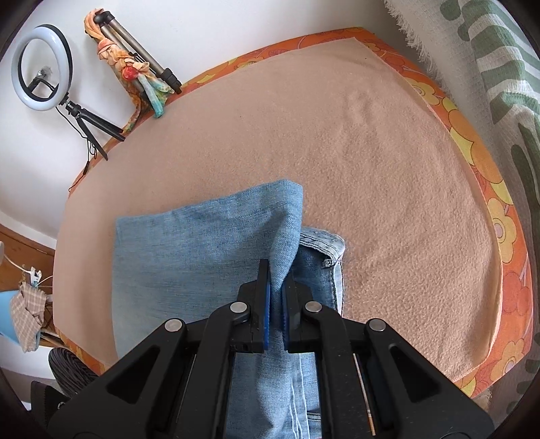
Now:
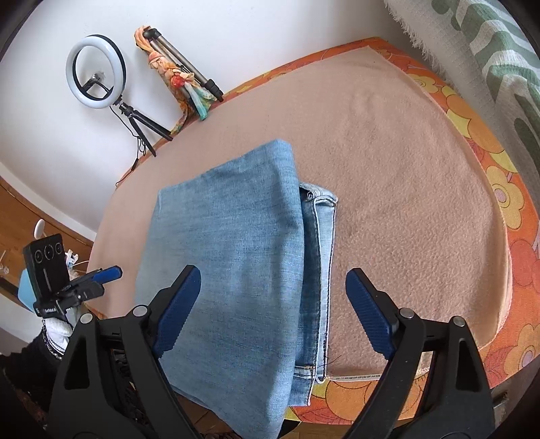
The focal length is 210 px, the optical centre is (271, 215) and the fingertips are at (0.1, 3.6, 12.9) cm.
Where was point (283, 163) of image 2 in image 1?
[289, 209]
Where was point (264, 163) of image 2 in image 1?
[264, 209]
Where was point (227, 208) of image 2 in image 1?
[209, 262]
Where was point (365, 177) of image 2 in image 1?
[373, 214]
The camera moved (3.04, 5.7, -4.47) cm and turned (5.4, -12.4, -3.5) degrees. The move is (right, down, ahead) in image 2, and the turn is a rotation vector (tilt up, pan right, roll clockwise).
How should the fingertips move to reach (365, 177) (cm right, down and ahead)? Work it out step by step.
In image 1: (373, 214)
Lens distortion: small
Corrected for the turn = (373, 214) rotated by (-5.4, 12.4, 3.5) degrees = (437, 244)
Disparity in x = 437 - 365 = 72 px
Pixels from centre = 437 - 271 = 166 px
Depth = (focal length * move right - pixels from centre * move ahead) / disparity = (210 * 3.04 - 166 * (-4.47)) / 72 = (638.4 - (-742.02)) / 72 = 1380.42 / 72 = 19.2 cm
Right of the camera ≈ 9.4 cm
Down from the camera ≈ -3.8 cm
Offset = (right, down, depth) - fingertips = (9.4, -3.8, 19.2) - (0.1, 3.6, 12.9) = (9.3, -7.4, 6.3) cm
Between the fingers? no
